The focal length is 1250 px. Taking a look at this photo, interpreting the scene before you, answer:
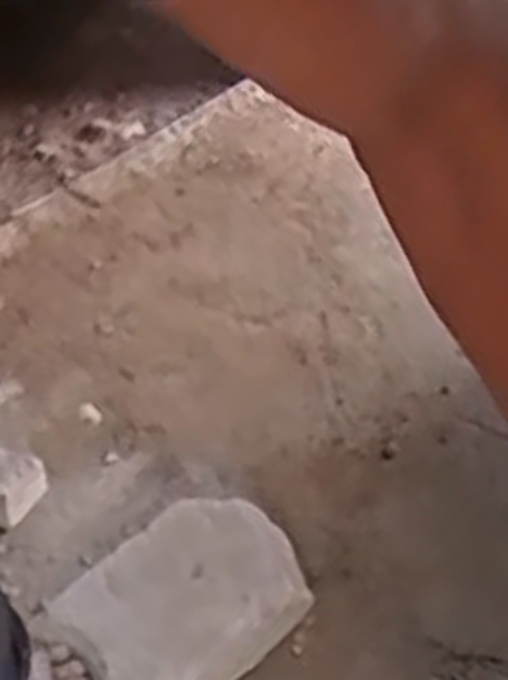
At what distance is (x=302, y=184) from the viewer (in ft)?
7.73

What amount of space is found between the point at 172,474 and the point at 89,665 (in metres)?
0.37

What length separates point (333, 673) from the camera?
147.8 centimetres

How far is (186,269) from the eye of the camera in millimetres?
2026

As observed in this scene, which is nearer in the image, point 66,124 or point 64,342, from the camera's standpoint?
point 64,342

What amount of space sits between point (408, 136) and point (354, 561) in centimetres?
126.0

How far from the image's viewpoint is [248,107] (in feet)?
8.33

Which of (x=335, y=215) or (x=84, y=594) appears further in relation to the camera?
(x=335, y=215)

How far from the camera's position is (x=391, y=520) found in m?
1.69

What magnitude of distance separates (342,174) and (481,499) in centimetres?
86.5

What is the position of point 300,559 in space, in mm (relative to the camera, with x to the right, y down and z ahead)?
(59, 276, 1588)

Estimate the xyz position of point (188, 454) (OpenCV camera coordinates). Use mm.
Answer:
(-88, 156, 1724)

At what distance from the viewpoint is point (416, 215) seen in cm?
36.0

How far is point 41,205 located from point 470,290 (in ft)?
5.98

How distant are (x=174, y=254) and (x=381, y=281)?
34.6 centimetres

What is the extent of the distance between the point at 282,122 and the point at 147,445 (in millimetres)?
1002

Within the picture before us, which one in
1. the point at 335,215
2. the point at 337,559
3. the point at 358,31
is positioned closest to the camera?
the point at 358,31

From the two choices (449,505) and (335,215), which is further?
(335,215)

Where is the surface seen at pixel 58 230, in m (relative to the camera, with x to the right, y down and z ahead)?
(-0.321, -0.182, 2.118)

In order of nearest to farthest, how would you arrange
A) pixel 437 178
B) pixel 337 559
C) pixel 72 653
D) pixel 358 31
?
pixel 358 31, pixel 437 178, pixel 72 653, pixel 337 559

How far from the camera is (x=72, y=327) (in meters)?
1.91

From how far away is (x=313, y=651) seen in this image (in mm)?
1501

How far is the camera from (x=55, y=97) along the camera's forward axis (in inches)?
95.59
